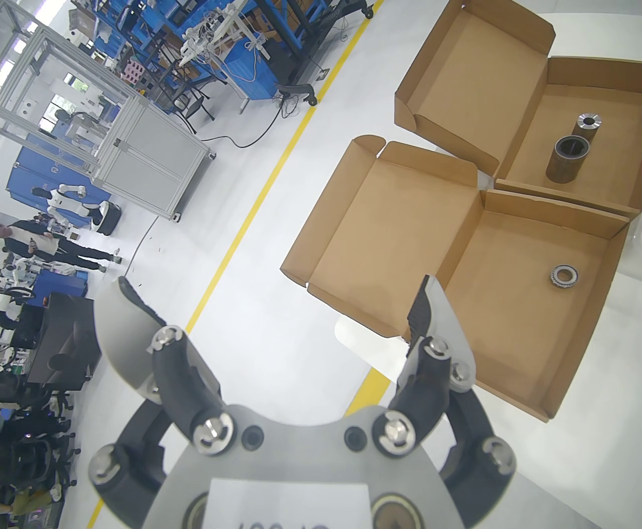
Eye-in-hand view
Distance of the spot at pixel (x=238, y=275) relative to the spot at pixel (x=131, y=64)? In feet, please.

10.9

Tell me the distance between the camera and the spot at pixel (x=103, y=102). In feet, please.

6.6

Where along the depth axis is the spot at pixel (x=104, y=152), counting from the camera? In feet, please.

6.4

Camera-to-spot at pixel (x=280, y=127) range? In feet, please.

6.9

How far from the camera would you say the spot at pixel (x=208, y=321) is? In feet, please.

6.2

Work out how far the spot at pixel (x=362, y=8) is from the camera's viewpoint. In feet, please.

6.1

